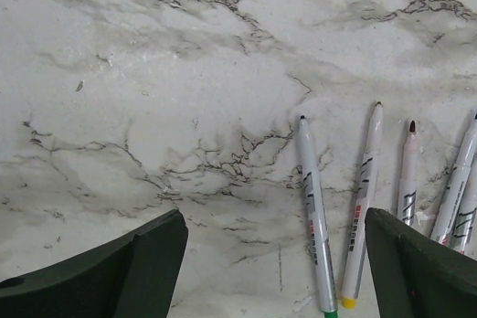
Best lateral move for the gripper to clear the yellow cap located at <348, 303>: left.
Keeping the gripper fixed, to line up with it the green cap located at <330, 315> would have to be pushed in this view to the left.
